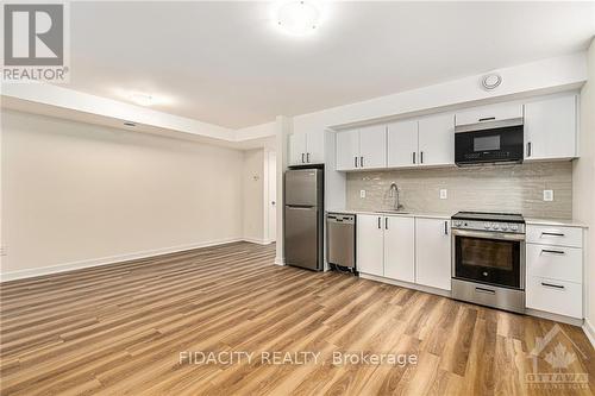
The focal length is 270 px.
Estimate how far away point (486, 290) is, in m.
2.930
